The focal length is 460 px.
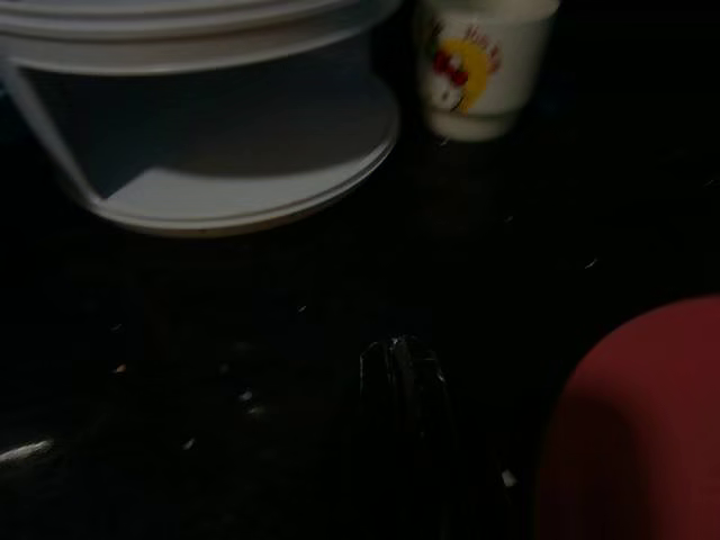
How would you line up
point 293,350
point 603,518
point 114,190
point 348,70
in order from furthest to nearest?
point 348,70 → point 114,190 → point 293,350 → point 603,518

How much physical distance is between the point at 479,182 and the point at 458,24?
0.303ft

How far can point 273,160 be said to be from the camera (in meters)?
0.274

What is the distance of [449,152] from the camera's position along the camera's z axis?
0.306 metres

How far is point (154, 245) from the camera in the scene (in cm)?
24.7

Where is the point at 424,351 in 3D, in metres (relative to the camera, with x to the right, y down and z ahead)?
(0.012, 0.016, 0.092)

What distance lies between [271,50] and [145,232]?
0.125 meters

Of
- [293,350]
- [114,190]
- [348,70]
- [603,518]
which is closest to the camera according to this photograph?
[603,518]

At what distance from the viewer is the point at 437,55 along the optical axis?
0.918 feet

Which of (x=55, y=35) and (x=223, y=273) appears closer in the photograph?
(x=55, y=35)

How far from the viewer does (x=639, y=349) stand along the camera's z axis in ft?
0.590

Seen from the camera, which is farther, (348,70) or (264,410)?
(348,70)

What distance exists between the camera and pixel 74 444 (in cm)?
17.0

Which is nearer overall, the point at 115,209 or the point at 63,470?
the point at 63,470

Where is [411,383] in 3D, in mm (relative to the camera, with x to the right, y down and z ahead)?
(8, 20, 82)

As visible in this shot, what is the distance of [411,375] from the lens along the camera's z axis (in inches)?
3.32

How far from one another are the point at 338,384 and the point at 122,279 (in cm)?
12.7

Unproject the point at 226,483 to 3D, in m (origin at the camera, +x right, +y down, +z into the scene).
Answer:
(-0.049, 0.075, 0.159)

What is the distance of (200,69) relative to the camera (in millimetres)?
186

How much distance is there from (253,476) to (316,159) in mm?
180

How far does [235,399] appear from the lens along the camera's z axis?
182 mm

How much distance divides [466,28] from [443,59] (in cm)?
2.3

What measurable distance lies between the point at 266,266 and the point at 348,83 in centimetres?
16.6
